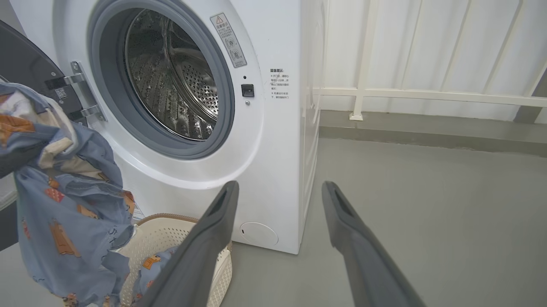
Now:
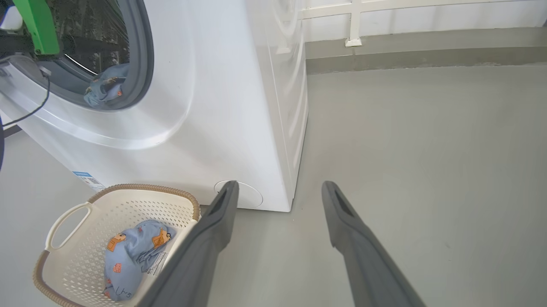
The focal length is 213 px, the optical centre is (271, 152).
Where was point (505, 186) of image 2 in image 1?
[471, 254]
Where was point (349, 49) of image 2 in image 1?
[352, 123]
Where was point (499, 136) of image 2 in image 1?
[470, 211]
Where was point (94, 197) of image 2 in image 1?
[141, 221]
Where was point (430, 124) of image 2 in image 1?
[415, 195]
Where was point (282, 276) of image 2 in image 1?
out of view
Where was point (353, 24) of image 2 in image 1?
[357, 103]
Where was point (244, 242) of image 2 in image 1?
[257, 276]
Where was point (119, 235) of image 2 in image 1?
[154, 256]
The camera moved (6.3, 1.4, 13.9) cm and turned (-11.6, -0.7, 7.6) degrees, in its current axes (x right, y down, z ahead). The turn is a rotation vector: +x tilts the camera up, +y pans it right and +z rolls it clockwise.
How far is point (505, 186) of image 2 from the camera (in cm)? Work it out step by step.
Same point in image 1: (471, 254)
Lens distortion: too large to triangulate
Depth ≈ 42.2 cm
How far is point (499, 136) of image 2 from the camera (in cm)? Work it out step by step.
Same point in image 1: (470, 211)
Lens distortion: too large to triangulate
Depth ≈ 52.0 cm
